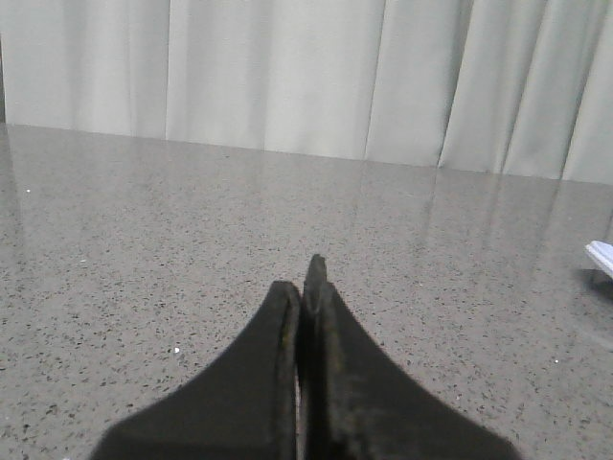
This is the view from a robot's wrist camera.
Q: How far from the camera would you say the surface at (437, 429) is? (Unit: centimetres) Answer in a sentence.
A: The distance from the camera to the surface at (437, 429) is 6.2cm.
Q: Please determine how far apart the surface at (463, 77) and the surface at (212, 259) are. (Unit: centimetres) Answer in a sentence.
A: The distance of the surface at (463, 77) from the surface at (212, 259) is about 49.4cm.
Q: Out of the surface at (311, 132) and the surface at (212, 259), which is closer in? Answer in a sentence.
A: Between the surface at (311, 132) and the surface at (212, 259), the one closer to the camera is the surface at (212, 259).
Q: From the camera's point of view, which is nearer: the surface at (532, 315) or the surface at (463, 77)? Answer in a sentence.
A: Of the surface at (532, 315) and the surface at (463, 77), the lower depth value goes to the surface at (532, 315).
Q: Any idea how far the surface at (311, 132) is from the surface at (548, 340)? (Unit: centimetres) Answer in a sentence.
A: The distance of the surface at (311, 132) from the surface at (548, 340) is about 50.0cm.
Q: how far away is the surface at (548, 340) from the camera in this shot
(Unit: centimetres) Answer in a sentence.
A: The camera is separated from the surface at (548, 340) by 30.6cm.
